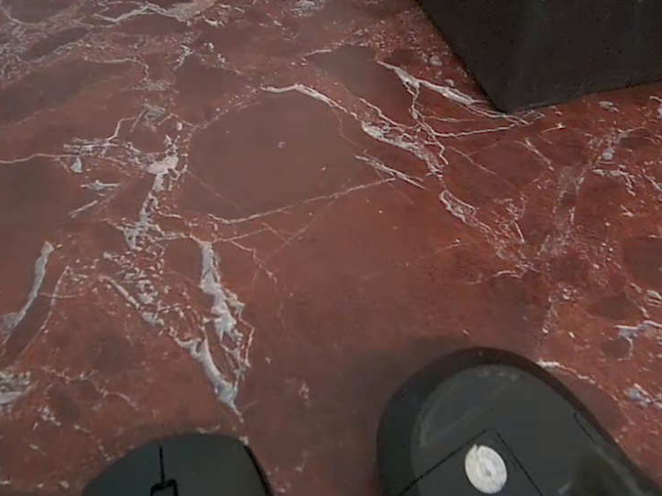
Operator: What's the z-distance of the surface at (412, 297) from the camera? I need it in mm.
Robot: 236 mm
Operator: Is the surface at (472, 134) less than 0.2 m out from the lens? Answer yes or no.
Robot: no
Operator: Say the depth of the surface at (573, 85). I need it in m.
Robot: 0.289 m
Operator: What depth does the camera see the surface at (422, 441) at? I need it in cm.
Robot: 17.3 cm
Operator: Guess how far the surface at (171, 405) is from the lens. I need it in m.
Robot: 0.208 m
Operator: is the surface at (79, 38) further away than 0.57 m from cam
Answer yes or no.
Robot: no
